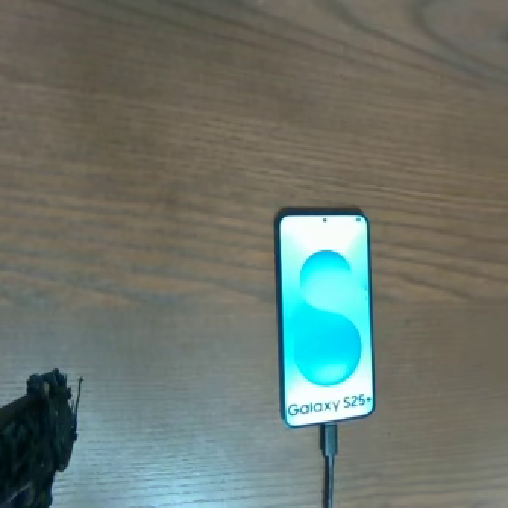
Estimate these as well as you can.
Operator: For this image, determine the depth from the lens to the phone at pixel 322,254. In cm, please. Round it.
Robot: 37 cm.
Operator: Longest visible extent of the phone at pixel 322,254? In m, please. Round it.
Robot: 0.16 m.
